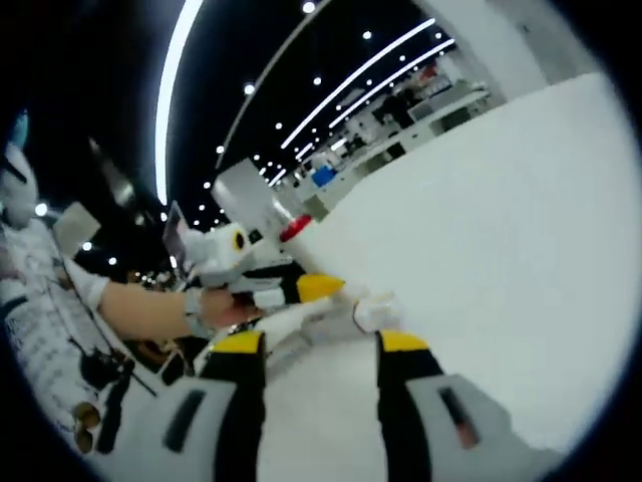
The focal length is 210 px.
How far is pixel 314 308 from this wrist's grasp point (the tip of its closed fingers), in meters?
0.203

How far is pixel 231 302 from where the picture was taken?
0.246 m

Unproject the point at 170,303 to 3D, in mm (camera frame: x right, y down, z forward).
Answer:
(-214, 91, 230)

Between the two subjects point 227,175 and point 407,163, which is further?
point 227,175

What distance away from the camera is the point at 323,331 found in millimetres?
228

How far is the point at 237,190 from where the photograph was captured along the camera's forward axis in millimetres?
4285

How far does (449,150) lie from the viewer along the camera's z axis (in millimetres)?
513

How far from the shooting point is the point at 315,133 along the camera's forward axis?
15.353 ft

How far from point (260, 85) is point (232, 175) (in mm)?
2225

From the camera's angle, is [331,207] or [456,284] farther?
[331,207]

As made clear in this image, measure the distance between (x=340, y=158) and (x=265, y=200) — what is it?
204.9 cm

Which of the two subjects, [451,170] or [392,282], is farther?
[451,170]

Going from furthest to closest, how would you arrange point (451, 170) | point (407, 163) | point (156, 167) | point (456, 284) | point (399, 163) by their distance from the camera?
1. point (156, 167)
2. point (399, 163)
3. point (407, 163)
4. point (451, 170)
5. point (456, 284)

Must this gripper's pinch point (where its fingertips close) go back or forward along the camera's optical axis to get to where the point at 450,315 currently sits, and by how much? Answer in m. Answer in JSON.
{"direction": "forward", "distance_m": 0.020}

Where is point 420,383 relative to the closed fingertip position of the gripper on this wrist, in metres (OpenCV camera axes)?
(0.023, -0.006, -0.074)

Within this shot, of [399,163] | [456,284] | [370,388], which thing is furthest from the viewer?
[399,163]

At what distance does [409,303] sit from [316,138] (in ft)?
17.025

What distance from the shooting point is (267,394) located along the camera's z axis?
0.203 metres

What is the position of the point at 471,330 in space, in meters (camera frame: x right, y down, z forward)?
(0.117, 0.071, 0.120)

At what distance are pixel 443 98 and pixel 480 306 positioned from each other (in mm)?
3377

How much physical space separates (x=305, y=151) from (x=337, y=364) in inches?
205.79

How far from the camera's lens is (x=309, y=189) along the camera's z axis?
10.924 feet

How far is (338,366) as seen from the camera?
0.186 metres

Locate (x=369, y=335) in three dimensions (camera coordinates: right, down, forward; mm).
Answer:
(50, 100, 197)

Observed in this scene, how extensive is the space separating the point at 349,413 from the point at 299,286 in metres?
0.141

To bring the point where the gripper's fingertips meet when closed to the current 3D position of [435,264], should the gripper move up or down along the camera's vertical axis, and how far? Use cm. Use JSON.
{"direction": "up", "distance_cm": 2.6}

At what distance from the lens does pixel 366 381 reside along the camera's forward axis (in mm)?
150
